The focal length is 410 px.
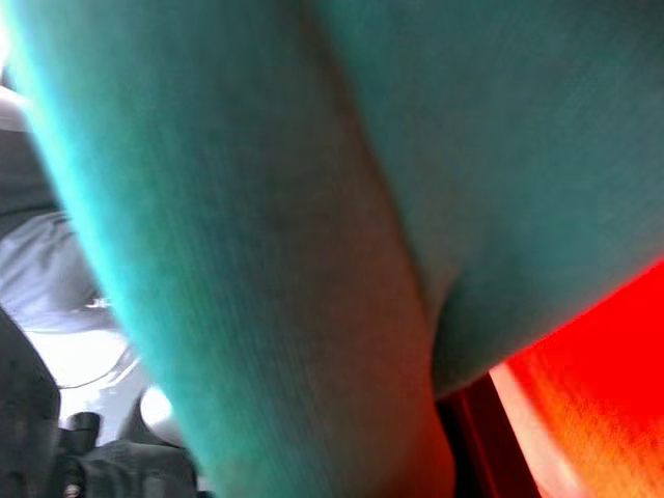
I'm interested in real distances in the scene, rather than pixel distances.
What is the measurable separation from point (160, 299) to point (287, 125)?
0.112 ft

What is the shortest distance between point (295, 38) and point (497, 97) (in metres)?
0.036

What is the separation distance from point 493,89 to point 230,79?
0.044 meters

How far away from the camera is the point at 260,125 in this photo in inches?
2.44

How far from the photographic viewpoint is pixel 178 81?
0.059 metres

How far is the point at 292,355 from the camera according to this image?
0.193 feet

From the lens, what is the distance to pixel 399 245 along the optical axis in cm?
6.5

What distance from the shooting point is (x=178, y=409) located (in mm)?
72

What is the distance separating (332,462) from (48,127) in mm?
70

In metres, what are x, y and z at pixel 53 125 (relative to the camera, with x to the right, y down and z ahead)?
(-0.042, -0.019, 0.062)

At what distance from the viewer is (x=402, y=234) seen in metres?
0.064

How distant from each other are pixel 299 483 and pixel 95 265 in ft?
0.168

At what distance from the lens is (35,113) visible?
6.2 centimetres

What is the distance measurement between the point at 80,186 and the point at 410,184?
0.052m

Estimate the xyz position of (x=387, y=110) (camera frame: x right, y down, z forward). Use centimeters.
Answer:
(0.9, -2.1, 6.1)

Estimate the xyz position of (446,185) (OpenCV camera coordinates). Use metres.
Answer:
(0.020, -0.010, 0.067)

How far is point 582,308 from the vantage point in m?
0.071

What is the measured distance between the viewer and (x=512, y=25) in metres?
0.064
